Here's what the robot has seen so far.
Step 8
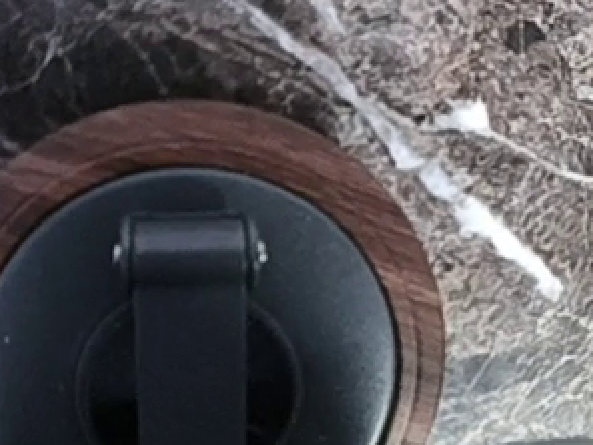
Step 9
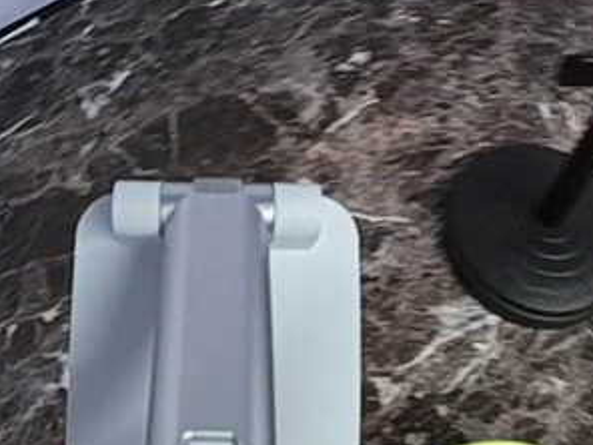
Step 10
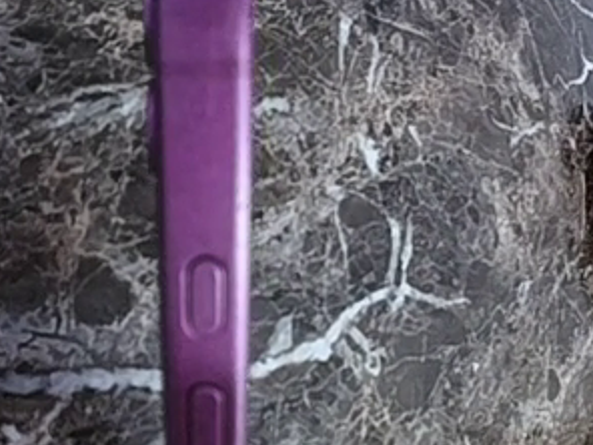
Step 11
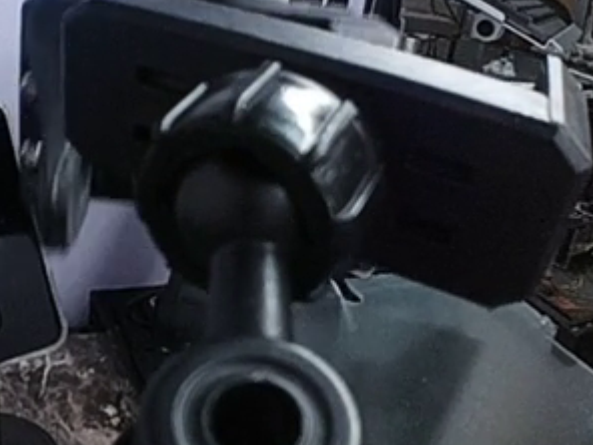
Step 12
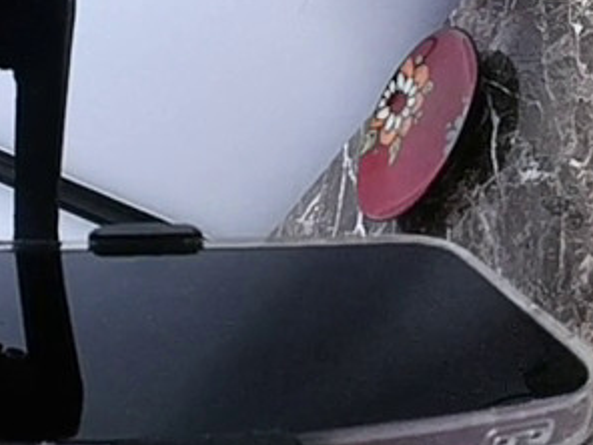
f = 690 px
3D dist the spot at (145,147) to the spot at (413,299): 0.73 meters
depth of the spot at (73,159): 0.85 meters
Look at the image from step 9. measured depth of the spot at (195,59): 0.44 meters
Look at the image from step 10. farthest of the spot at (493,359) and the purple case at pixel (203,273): the spot at (493,359)
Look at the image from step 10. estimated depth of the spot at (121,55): 0.17 meters
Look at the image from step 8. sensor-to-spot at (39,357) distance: 0.10 meters
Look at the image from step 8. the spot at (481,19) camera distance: 0.13 meters
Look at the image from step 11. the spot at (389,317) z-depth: 0.80 meters
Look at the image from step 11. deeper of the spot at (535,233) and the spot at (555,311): the spot at (555,311)
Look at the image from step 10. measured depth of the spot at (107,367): 0.16 meters
